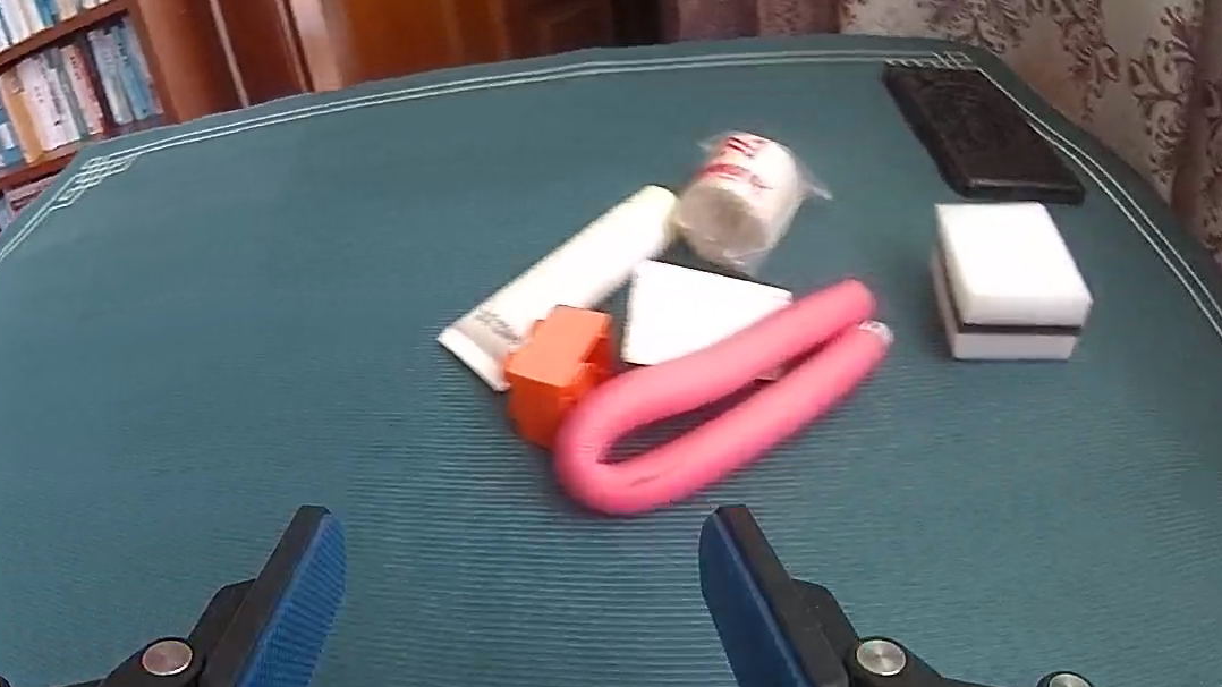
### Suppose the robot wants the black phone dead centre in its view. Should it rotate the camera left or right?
right

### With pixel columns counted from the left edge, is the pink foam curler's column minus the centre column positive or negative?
positive

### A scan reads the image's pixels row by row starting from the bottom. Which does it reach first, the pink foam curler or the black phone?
the pink foam curler

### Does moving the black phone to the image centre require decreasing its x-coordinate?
yes

